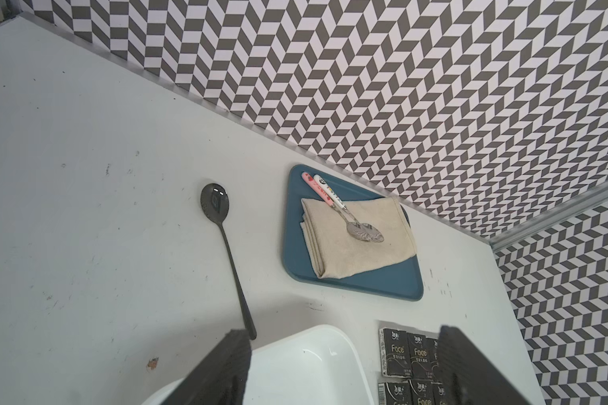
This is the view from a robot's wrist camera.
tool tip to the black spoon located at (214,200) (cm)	35.0
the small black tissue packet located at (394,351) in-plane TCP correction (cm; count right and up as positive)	[+11.0, -34.0]
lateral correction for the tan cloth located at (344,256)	right
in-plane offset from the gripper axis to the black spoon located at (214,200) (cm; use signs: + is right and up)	[-16.7, -12.2]
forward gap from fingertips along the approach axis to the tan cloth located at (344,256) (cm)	29.7
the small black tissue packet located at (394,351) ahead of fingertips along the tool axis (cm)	20.5
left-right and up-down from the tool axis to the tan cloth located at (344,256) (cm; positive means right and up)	[+3.3, -23.9]
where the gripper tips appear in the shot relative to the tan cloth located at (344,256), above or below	below
